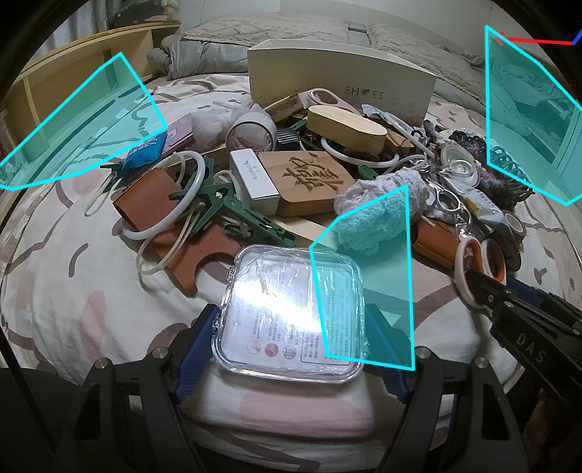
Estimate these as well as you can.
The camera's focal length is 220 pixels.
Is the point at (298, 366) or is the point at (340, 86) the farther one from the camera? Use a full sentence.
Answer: Between the point at (298, 366) and the point at (340, 86), the object deeper in the scene is the point at (340, 86).
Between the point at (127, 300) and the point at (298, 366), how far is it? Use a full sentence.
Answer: The actual distance between the point at (298, 366) and the point at (127, 300) is close to 109 millimetres.
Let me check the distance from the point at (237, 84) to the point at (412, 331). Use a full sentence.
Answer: Between the point at (237, 84) and the point at (412, 331), the distance is 587 millimetres.
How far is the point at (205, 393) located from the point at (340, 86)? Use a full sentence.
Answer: The point at (205, 393) and the point at (340, 86) sit about 389 millimetres from each other.
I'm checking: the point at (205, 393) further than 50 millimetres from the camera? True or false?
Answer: True
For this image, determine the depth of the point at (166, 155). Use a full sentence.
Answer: The estimated depth of the point at (166, 155) from the camera is 197 millimetres.
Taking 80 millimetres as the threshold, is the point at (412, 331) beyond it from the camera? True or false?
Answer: True
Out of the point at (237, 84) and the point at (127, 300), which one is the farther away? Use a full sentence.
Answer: Of the point at (237, 84) and the point at (127, 300), the more distant from the viewpoint is the point at (237, 84).
